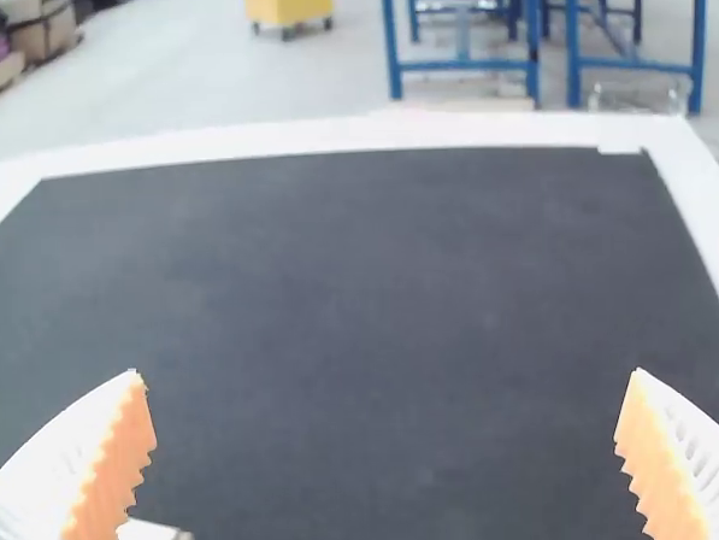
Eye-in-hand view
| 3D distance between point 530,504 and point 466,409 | 11 centimetres. |
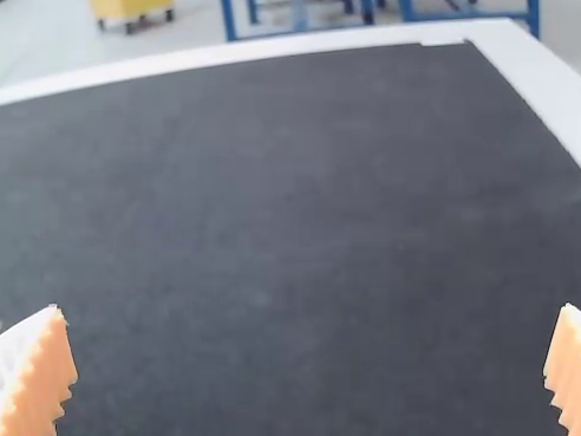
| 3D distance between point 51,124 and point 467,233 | 61 centimetres. |
